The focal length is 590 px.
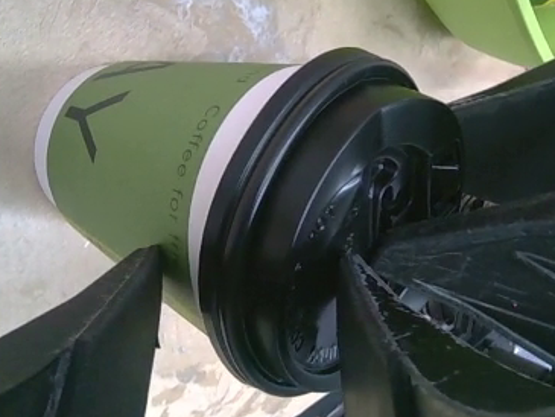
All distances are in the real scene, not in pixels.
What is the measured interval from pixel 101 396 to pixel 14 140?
0.411ft

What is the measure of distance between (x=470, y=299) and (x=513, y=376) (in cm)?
8.3

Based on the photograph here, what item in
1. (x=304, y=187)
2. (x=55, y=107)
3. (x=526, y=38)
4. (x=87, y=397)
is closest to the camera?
(x=87, y=397)

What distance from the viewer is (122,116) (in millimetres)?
161

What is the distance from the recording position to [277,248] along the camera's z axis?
12.0cm

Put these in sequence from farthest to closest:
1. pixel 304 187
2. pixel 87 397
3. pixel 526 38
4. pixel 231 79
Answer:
pixel 526 38 > pixel 231 79 > pixel 304 187 > pixel 87 397

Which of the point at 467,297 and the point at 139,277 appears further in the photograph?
the point at 467,297

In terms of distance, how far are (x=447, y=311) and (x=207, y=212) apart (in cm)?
7.7

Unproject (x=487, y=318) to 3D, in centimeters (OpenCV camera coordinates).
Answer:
(5.6, 3.0, 16.1)

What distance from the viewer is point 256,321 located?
12.7 centimetres

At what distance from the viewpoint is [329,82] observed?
0.418 ft

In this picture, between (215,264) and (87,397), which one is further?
(215,264)

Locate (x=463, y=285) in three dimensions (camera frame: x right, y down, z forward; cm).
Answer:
(4.8, 2.0, 15.5)

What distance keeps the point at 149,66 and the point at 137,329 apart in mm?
96

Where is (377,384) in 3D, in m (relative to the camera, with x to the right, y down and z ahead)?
(0.015, 0.025, 0.088)

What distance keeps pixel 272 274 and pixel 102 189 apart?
0.063m

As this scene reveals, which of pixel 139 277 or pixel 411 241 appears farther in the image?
pixel 411 241

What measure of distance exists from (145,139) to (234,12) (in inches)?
4.80

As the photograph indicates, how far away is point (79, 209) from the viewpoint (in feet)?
0.574

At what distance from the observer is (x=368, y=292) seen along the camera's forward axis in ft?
0.377

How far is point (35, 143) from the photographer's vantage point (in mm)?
199

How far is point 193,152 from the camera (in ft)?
0.439

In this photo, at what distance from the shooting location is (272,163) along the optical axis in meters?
0.121
